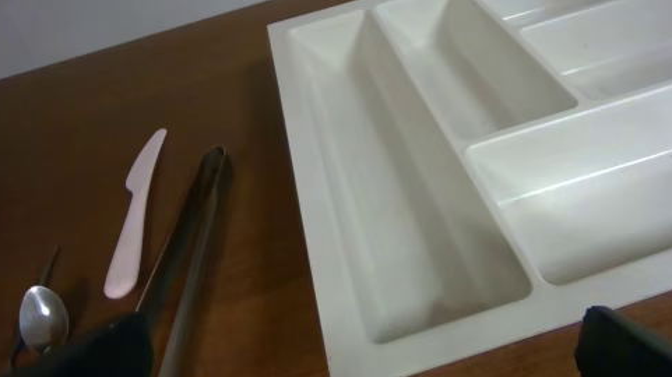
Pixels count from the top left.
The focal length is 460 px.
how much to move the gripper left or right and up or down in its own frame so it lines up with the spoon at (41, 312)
left: 18.9 centimetres / down: 11.5 centimetres
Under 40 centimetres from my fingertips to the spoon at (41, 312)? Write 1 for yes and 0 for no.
1
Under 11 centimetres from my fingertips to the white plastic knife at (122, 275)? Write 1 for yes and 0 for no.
0
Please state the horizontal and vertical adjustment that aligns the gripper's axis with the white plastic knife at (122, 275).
left: 15.9 centimetres / down: 11.6 centimetres
